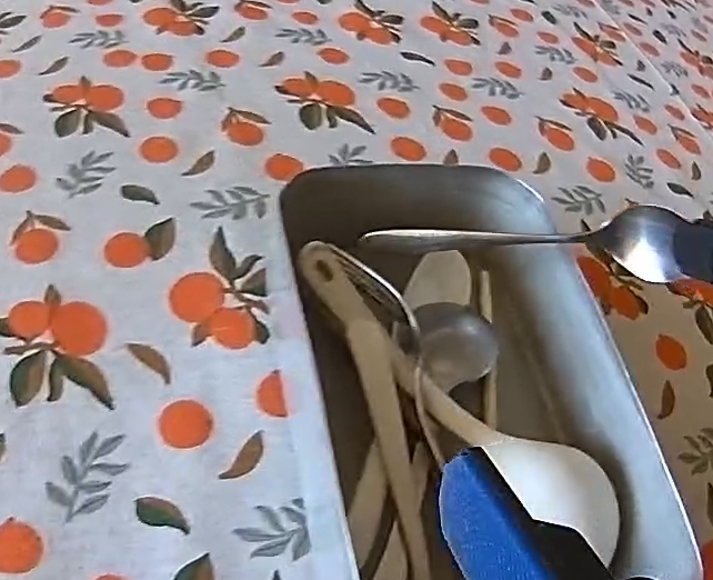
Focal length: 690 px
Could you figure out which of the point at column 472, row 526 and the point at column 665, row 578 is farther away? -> The point at column 665, row 578
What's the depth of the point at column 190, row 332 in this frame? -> ~28.0 centimetres
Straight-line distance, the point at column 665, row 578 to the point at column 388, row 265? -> ~18.3 centimetres
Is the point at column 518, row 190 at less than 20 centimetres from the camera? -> No
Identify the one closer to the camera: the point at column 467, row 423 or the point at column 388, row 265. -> The point at column 467, row 423
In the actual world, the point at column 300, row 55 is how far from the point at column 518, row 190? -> ~20.0 centimetres
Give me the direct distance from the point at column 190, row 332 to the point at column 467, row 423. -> ~12.0 centimetres
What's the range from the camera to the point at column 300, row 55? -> ~43.2 centimetres
